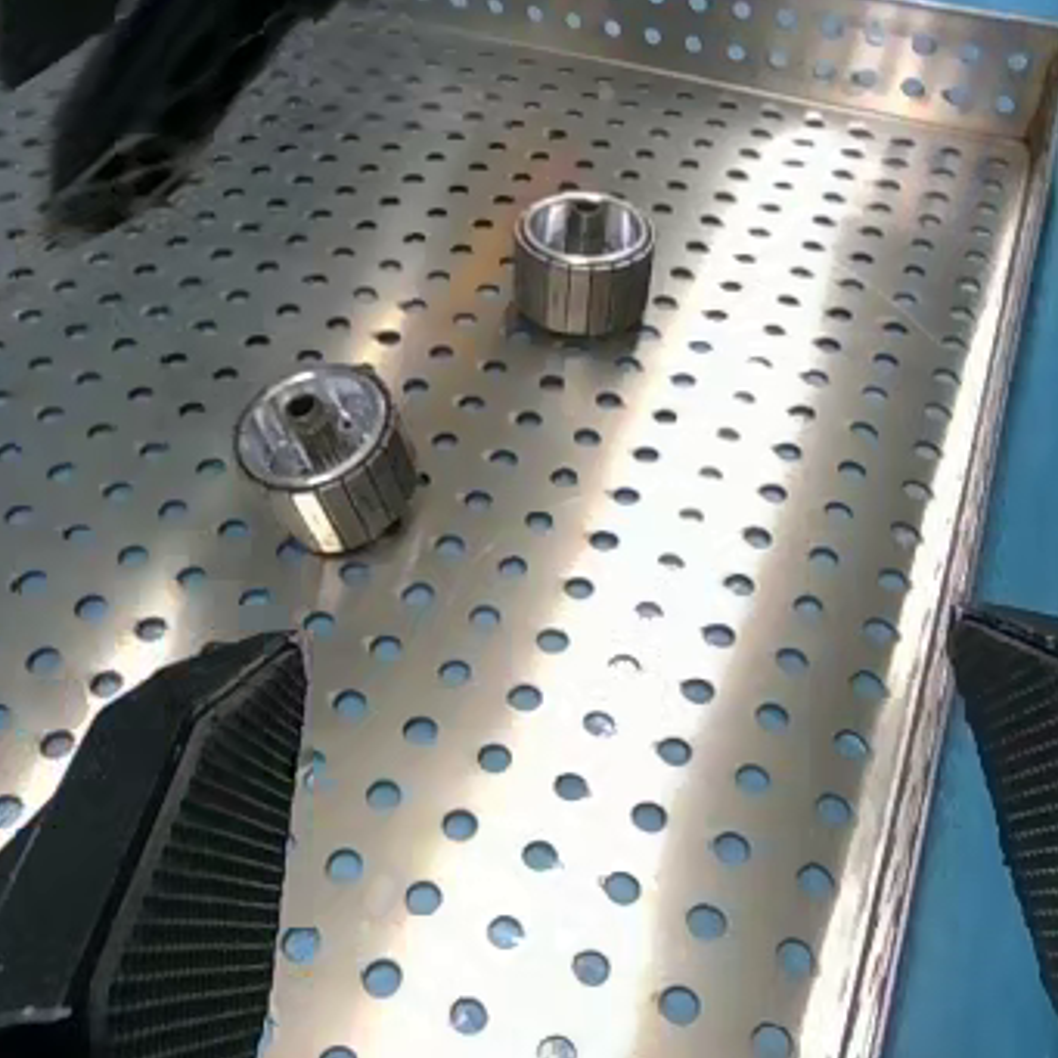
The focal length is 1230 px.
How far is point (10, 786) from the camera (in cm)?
22.4
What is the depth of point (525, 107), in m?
0.41
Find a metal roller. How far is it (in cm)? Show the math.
Position in the image: (321, 442)
Endpoints: (289, 375), (371, 539)
Apparent size = √((371 - 289)² + (539 - 375)²) = 183 px
Real size ≈ 4.0 cm
Distance from the camera = focal length × real size / apparent size = 1230 × 4.0 / 183 = 26.9 cm
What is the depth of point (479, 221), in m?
0.36
